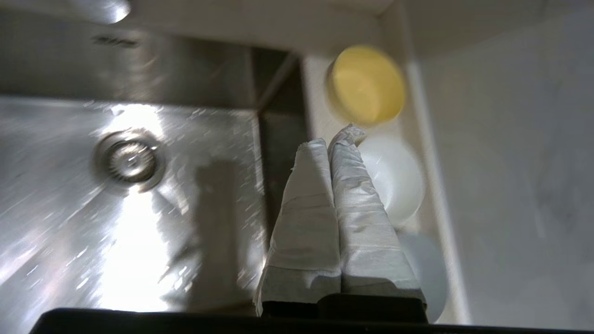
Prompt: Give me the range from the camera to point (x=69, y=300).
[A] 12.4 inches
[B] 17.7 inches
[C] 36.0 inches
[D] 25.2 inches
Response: B

